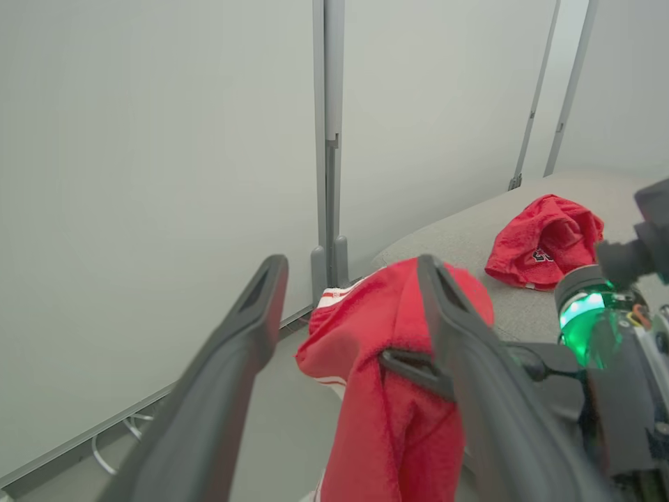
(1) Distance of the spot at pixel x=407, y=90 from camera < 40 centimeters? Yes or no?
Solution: No
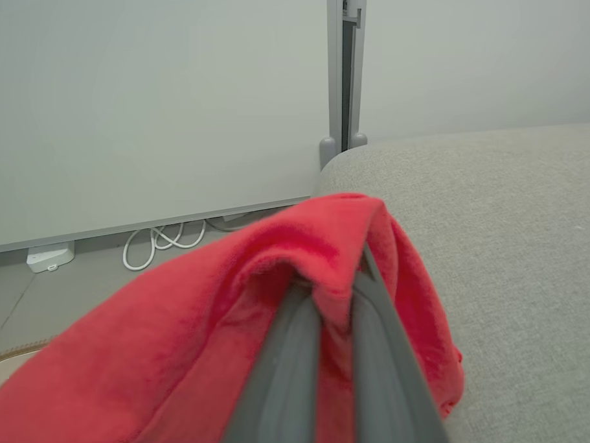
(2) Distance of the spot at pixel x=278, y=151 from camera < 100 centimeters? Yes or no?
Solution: Yes
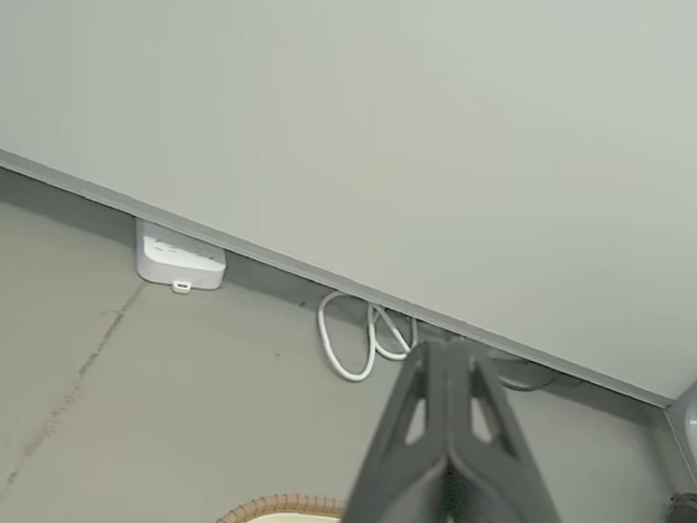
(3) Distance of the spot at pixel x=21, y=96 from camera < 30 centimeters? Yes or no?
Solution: No
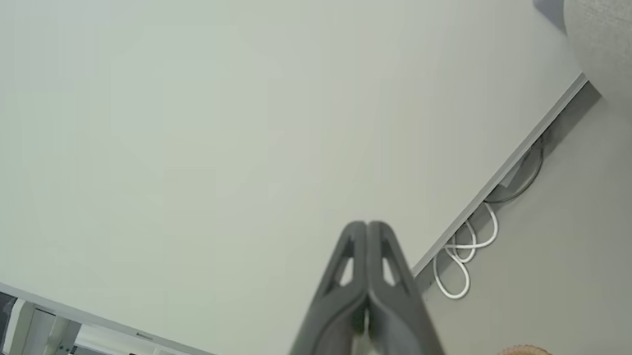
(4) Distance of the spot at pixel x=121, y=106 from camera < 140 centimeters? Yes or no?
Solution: Yes
